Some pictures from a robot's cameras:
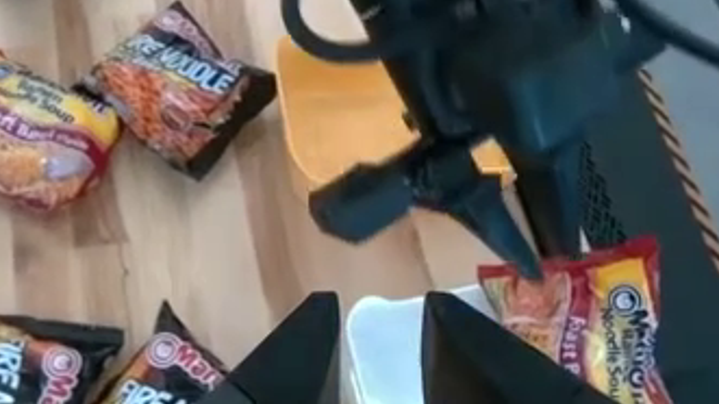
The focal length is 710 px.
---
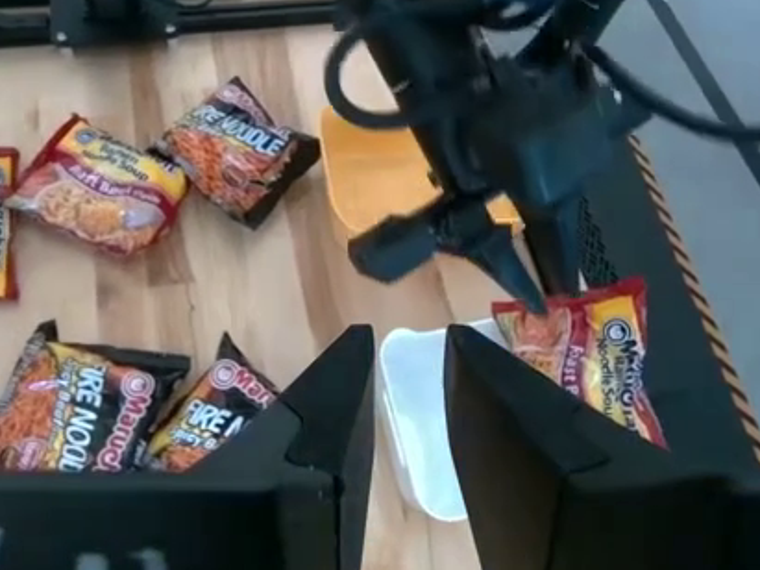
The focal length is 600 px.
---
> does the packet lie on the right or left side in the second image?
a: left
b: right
a
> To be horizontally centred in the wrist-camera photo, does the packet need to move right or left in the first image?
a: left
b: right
b
